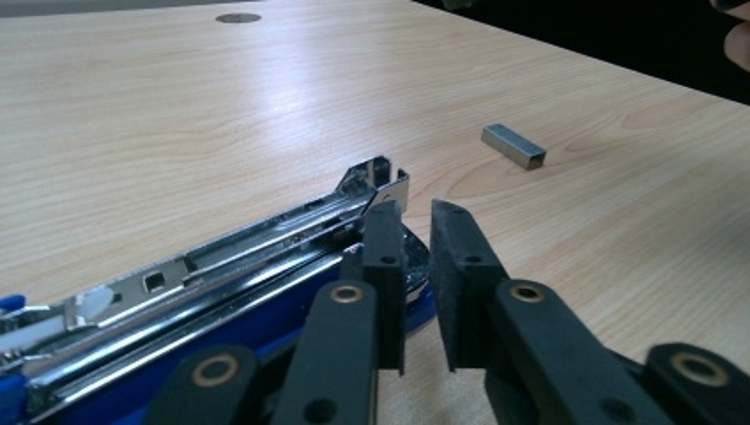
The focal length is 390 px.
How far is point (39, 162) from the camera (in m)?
0.19
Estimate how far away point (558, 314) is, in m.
0.06
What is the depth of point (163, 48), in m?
0.33
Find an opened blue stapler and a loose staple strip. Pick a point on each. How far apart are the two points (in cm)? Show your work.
Opened blue stapler: pixel (220, 273), depth ≈ 9.7 cm
Loose staple strip: pixel (513, 147), depth ≈ 20.0 cm
Gap across the image ≈ 12.2 cm
Depth gap = 20.0 − 9.7 = 10.3 cm
Distance = √(gap across the image² + depth gap²) = √(12.2² + 10.3²) = 16.0 cm
